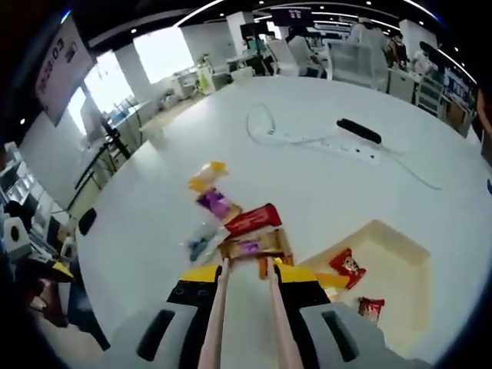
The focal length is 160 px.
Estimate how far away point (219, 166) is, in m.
0.30
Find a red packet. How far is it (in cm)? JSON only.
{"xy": [344, 263], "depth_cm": 15.0}
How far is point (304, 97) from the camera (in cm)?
48.0
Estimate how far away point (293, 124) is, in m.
0.37
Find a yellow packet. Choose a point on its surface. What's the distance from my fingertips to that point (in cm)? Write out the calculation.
Where the fingertips would meet: at (262, 256), depth: about 12.8 cm
Yellow packet: at (212, 171), depth: about 29.3 cm
Forward = object depth - fingertip depth = 29.3 - 12.8 = 16.5 cm
Right of the fingertips: about -7.8 cm
Down from the fingertips: about -9.1 cm
Total distance = sqrt(forward^2 + right^2 + down^2) = sqrt(16.5^2 + (-7.8)^2 + (-9.1)^2) = 20.4 cm
